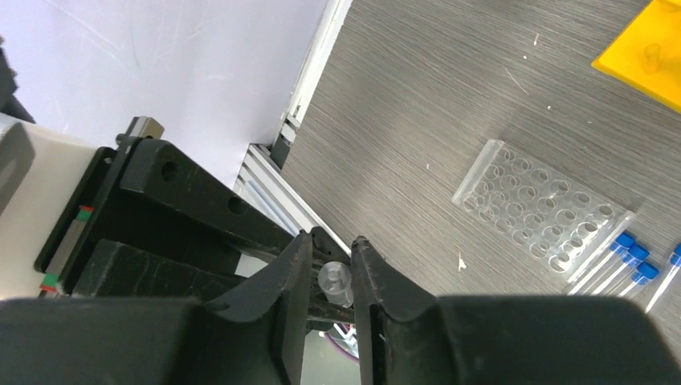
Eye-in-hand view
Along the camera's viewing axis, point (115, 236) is 0.125m out.
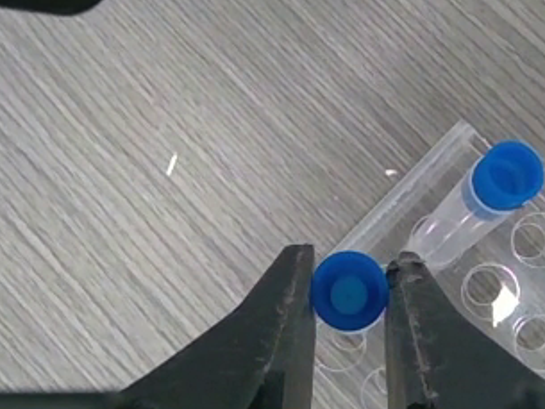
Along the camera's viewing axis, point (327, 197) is 0.240m out.
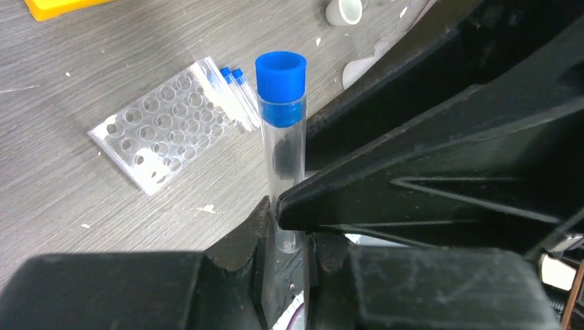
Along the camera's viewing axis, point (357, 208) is 0.089m out.
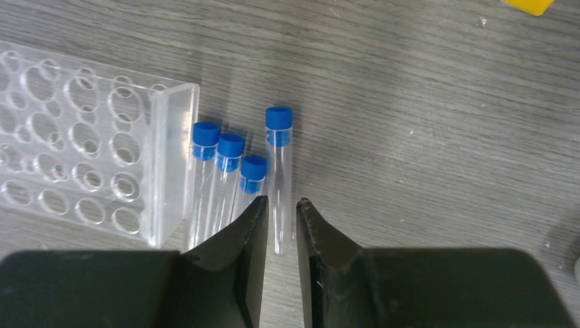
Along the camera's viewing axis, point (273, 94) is 0.143m out.
